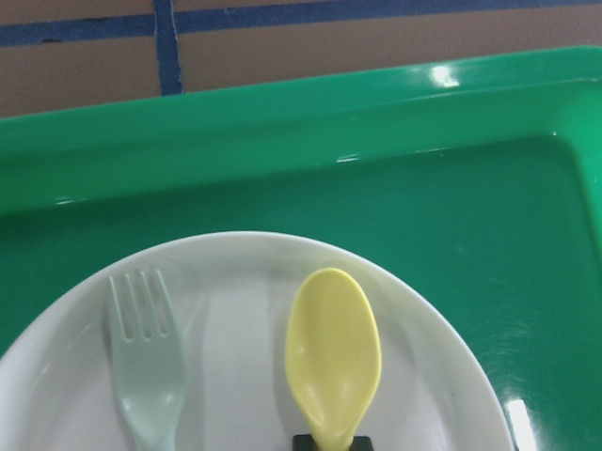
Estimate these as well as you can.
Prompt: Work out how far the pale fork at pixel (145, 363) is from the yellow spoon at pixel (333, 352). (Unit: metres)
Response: 0.067 m

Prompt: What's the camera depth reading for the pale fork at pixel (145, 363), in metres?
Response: 0.156 m

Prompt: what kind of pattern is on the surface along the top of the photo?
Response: brown with dark blue lines

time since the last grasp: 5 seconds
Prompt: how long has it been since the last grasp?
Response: 5 seconds

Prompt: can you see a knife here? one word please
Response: no

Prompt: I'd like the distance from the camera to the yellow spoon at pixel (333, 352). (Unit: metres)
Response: 0.152 m

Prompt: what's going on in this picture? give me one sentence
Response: a yellow spoon and a pale fork are over a white plate on a green tray, with a bit of brown and blue surface behind.

